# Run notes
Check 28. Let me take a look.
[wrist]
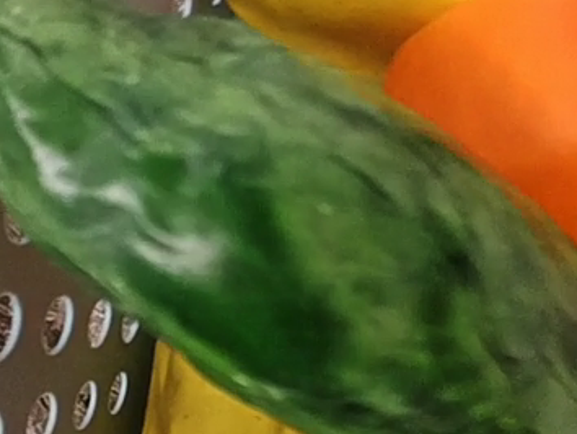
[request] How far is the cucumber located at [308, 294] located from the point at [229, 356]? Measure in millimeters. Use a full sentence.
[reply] Measured in 3D, the distance from the cucumber located at [308, 294] to the point at [229, 356] is 8mm.
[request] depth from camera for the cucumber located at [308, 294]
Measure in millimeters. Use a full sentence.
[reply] The distance between the lens and the cucumber located at [308, 294] is 38mm.
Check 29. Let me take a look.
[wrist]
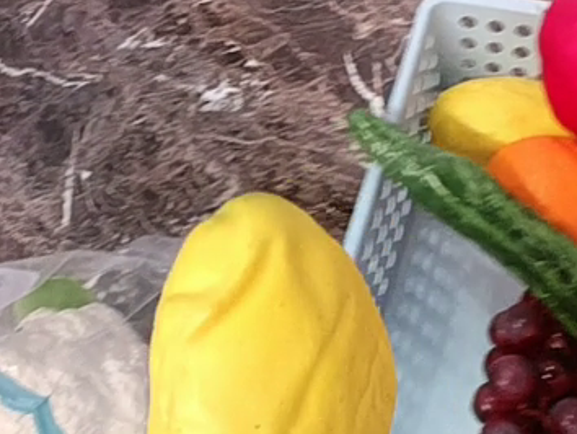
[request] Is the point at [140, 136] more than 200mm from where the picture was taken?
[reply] yes
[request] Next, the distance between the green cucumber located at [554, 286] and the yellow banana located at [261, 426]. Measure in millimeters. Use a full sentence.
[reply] Between the green cucumber located at [554, 286] and the yellow banana located at [261, 426], the distance is 166mm.
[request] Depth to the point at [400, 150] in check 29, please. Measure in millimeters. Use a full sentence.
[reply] The distance from the camera to the point at [400, 150] in check 29 comes out to 216mm.
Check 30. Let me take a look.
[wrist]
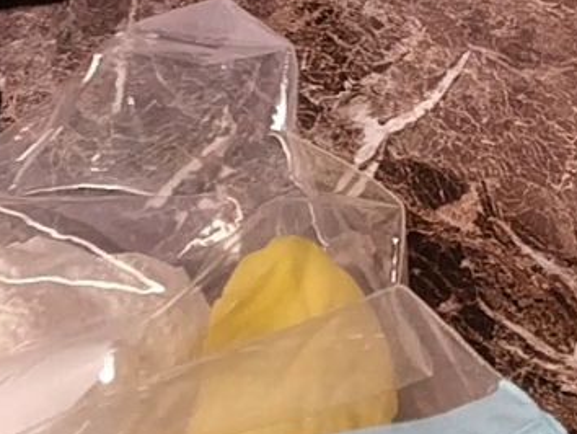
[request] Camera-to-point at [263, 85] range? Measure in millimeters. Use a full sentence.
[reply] The distance from the camera to the point at [263, 85] is 208mm.
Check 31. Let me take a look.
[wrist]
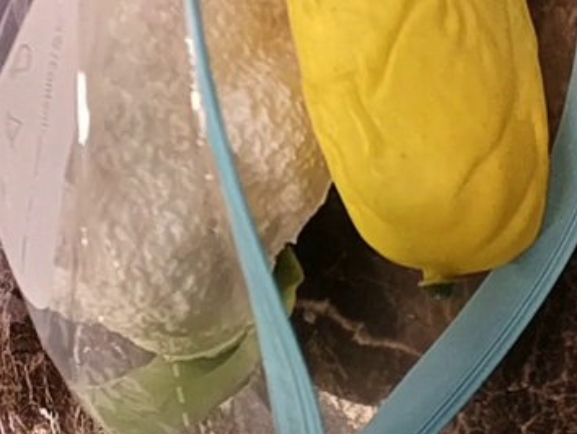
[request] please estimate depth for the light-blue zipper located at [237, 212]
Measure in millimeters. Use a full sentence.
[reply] The image puts the light-blue zipper located at [237, 212] at a depth of 95mm.
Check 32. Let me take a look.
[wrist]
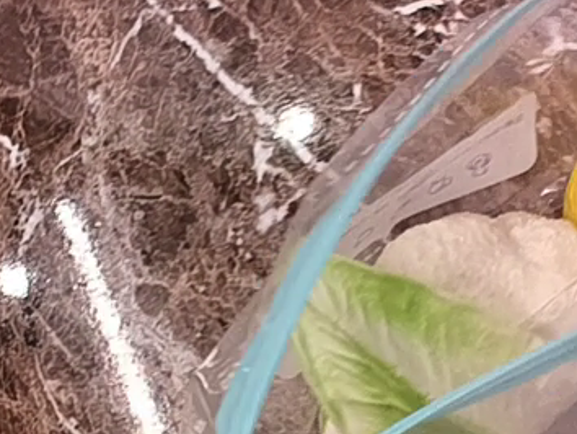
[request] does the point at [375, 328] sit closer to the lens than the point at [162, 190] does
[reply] yes
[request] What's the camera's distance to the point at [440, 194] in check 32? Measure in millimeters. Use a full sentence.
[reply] The image puts the point at [440, 194] in check 32 at a depth of 240mm.
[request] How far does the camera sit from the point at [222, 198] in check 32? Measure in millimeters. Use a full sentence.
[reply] Seen from the camera, the point at [222, 198] in check 32 lies at a depth of 256mm.
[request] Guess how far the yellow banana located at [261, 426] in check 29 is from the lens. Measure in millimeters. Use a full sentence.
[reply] Measured from the camera, the yellow banana located at [261, 426] in check 29 is 72mm away.
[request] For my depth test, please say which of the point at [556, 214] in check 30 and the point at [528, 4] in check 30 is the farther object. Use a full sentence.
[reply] Between the point at [528, 4] in check 30 and the point at [556, 214] in check 30, the one that lies farther from the camera is the point at [528, 4] in check 30.
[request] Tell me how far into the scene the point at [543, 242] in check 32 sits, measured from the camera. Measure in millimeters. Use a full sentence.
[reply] The point at [543, 242] in check 32 sits 134mm from the camera.
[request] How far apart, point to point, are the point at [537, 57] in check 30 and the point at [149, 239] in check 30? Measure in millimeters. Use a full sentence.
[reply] The direct distance between the point at [537, 57] in check 30 and the point at [149, 239] in check 30 works out to 148mm.
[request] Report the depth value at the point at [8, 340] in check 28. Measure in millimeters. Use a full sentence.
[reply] The distance from the camera to the point at [8, 340] in check 28 is 60mm.
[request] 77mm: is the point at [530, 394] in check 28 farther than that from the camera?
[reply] no
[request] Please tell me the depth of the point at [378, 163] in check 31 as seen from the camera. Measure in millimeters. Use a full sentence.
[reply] The estimated depth of the point at [378, 163] in check 31 from the camera is 83mm.
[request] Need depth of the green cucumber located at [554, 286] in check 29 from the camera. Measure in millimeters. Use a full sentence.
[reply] The green cucumber located at [554, 286] in check 29 sits 199mm from the camera.
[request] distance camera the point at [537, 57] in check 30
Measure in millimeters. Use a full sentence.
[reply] The range from the camera to the point at [537, 57] in check 30 is 177mm.
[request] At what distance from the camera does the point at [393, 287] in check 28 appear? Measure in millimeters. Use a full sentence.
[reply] The image puts the point at [393, 287] in check 28 at a depth of 40mm.
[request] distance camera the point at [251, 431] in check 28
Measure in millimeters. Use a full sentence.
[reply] The point at [251, 431] in check 28 is at a depth of 76mm.
